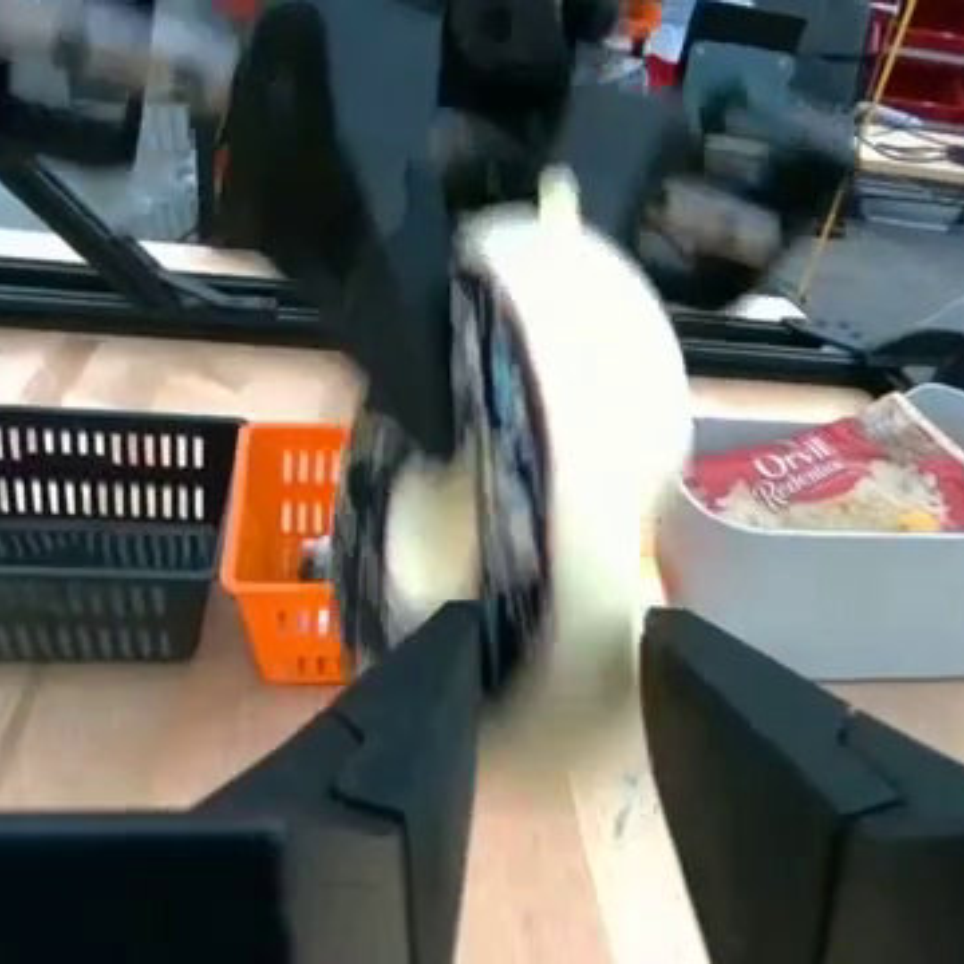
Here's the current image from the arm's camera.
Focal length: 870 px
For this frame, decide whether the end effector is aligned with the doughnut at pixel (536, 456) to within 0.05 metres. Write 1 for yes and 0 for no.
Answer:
1
